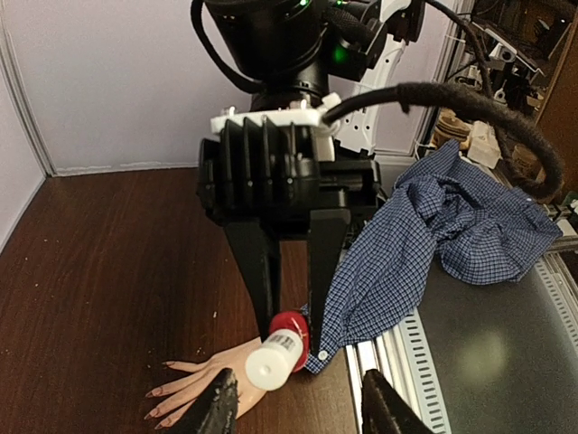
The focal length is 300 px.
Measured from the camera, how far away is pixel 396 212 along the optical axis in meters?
0.516

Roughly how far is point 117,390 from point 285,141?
422 mm

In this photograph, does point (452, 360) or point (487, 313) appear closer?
point (452, 360)

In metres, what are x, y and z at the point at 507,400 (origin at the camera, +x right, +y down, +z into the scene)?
(0.320, 0.266, 0.335)

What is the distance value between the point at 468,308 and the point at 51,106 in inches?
39.14

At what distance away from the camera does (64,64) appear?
47.6 cm

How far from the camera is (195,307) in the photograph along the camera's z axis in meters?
0.428

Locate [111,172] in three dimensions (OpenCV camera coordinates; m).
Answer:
(-0.456, -0.132, 0.646)

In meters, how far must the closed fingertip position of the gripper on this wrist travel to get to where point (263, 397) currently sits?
0.307

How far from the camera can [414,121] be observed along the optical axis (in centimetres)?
69.3

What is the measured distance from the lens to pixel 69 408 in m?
0.290

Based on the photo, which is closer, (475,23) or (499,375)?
(499,375)

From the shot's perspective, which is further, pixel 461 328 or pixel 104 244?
pixel 104 244

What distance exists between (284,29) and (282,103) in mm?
48

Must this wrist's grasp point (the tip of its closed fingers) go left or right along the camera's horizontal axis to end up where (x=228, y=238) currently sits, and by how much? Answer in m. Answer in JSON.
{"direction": "left", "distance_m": 0.036}

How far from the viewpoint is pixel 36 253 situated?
45.8 cm

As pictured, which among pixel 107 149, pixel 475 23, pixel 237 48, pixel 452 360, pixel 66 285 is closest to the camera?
pixel 237 48

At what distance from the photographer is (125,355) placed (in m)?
0.361

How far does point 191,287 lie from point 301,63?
0.387 meters

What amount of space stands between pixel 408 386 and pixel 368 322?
0.112 m

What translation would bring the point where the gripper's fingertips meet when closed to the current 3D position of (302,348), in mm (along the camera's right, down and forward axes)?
(2, 3, 39)

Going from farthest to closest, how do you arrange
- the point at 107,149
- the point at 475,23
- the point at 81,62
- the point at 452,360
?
the point at 107,149
the point at 81,62
the point at 475,23
the point at 452,360

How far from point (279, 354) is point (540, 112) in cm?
302.7

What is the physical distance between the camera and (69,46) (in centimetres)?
45.1

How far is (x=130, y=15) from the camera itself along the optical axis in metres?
0.440

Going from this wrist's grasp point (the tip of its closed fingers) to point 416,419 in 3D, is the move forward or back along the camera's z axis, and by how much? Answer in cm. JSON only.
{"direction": "back", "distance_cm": 3.2}

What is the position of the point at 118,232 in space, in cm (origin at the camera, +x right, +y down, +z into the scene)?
(-34.2, 1.3, 51.5)
